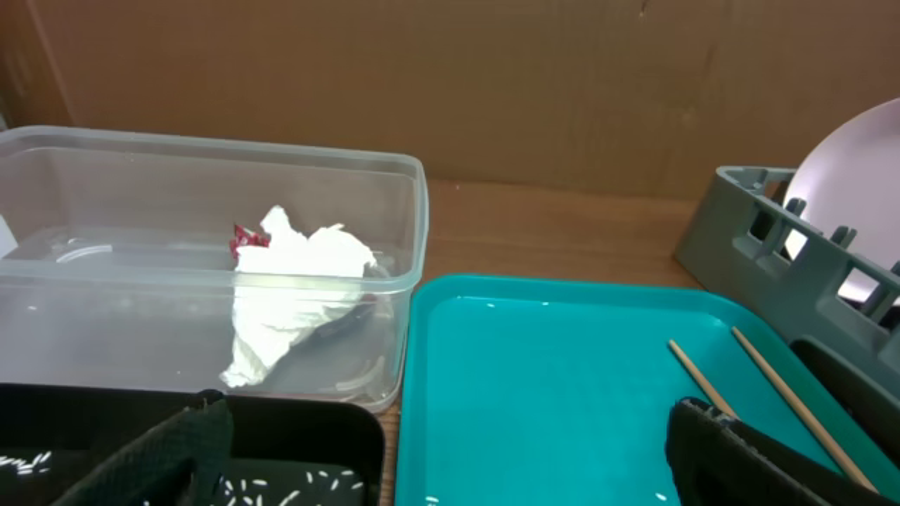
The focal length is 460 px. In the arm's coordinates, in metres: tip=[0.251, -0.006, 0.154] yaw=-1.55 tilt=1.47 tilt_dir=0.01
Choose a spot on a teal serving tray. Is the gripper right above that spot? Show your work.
Teal serving tray: at (549, 380)
Spot straight below the gripper: below the picture
Gap right in the picture ≈ 0.089 m
Gap up in the picture ≈ 0.166 m
Picture right, in the arm's axes = (cos(yaw), sin(yaw)) = (cos(-1.55), sin(-1.55)) = (0.021, -1.000)
Picture up, in the arm's axes = (-sin(yaw), cos(yaw)) = (1.000, 0.021)
Move = gap right × picture right + gap up × picture up = 0.089 × (0.021, -1.000) + 0.166 × (1.000, 0.021) = (0.168, -0.086) m
Target = tip + move = (0.251, -0.006) + (0.168, -0.086) = (0.419, -0.092) m
Length of the move = √(0.168² + (-0.086)²) = 0.189 m
Lined up (within 0.02 m)? 0.189 ≥ 0.02, so no
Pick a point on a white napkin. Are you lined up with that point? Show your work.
White napkin: at (279, 315)
Spot straight below the gripper: below the picture
Gap right in the picture ≈ -0.097 m
Gap up in the picture ≈ 0.164 m
Picture right, in the arm's axes = (cos(yaw), sin(yaw)) = (cos(-1.55), sin(-1.55)) = (0.021, -1.000)
Picture up, in the arm's axes = (-sin(yaw), cos(yaw)) = (1.000, 0.021)
Move = gap right × picture right + gap up × picture up = -0.097 × (0.021, -1.000) + 0.164 × (1.000, 0.021) = (0.162, 0.100) m
Target = tip + move = (0.251, -0.006) + (0.162, 0.100) = (0.413, 0.094) m
Length of the move = √(0.162² + 0.100²) = 0.190 m
Lined up (within 0.02 m)? 0.190 ≥ 0.02, so no
